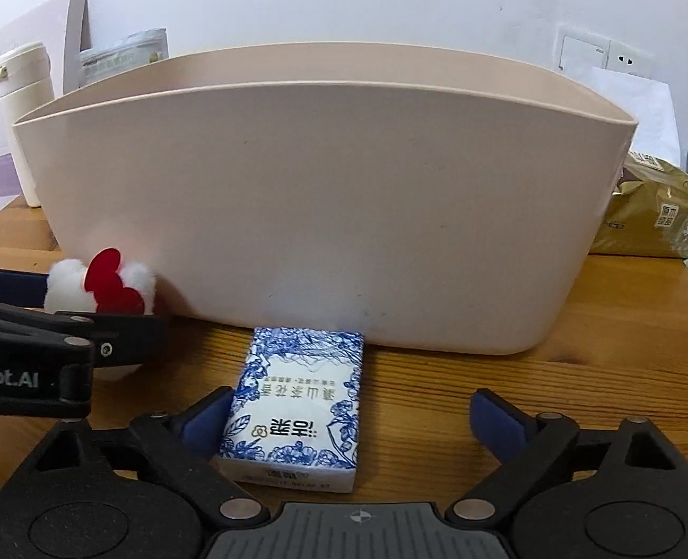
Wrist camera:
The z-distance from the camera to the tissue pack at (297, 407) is 11.9 cm.
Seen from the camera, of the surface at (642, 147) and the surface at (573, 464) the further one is the surface at (642, 147).
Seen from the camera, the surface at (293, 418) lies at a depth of 11.6 cm.
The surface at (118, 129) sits 11.4 cm from the camera.
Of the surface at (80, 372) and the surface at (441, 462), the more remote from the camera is the surface at (441, 462).
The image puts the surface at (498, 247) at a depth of 12.4 cm.
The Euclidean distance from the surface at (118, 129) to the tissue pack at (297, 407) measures 11.2 cm.
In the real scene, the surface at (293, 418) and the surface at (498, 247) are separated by 8.6 cm, point to point.
